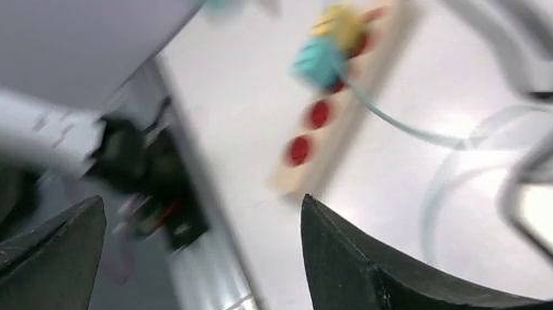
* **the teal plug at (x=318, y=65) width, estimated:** 5 cm.
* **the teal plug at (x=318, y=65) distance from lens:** 44 cm.
